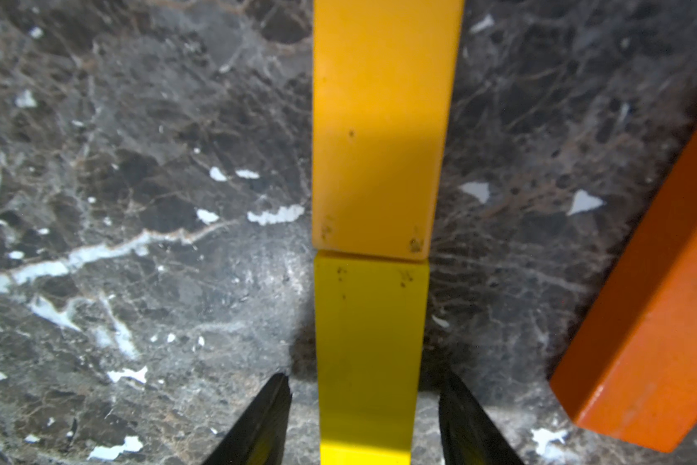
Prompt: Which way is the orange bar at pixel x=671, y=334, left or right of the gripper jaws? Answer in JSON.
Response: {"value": "right"}

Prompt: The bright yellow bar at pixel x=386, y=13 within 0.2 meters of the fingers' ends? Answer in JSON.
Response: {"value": true}

